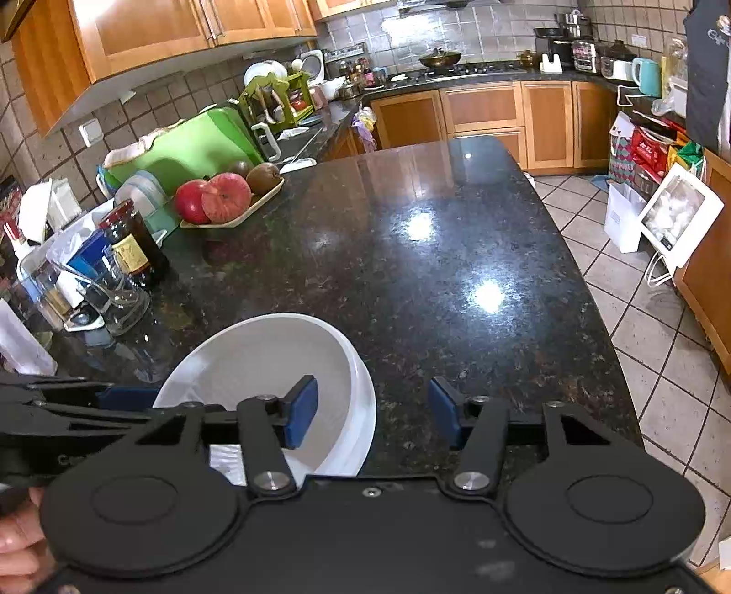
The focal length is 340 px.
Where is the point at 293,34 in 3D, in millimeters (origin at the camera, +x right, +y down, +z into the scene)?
(-489, -1584, 1532)

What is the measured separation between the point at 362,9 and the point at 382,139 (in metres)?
1.120

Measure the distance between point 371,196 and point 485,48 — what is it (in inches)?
107.64

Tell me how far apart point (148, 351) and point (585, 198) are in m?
2.532

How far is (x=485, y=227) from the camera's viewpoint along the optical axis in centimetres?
32.6

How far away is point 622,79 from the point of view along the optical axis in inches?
50.88

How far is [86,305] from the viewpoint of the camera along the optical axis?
0.377 m

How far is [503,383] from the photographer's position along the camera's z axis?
0.202 metres

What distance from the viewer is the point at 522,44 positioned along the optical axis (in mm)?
2034

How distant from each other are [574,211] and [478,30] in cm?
167.5

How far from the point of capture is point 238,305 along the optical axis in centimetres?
33.4

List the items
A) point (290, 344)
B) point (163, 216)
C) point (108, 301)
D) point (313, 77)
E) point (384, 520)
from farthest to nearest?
point (313, 77)
point (163, 216)
point (108, 301)
point (290, 344)
point (384, 520)

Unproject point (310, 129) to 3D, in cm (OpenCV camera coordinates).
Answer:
(-32.5, -85.0, 153.3)

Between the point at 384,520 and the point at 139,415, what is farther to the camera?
the point at 139,415

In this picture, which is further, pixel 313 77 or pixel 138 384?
pixel 313 77

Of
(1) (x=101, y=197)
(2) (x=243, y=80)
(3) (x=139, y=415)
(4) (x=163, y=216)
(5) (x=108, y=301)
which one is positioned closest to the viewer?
(3) (x=139, y=415)

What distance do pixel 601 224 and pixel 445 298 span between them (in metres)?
2.085

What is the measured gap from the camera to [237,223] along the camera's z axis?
1.582ft

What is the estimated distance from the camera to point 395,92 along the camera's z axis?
2.045 meters

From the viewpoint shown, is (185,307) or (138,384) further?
(185,307)

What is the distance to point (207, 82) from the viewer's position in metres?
1.314

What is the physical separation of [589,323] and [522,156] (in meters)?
2.500

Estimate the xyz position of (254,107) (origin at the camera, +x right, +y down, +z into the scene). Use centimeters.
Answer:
(-67.7, -107.4, 159.8)
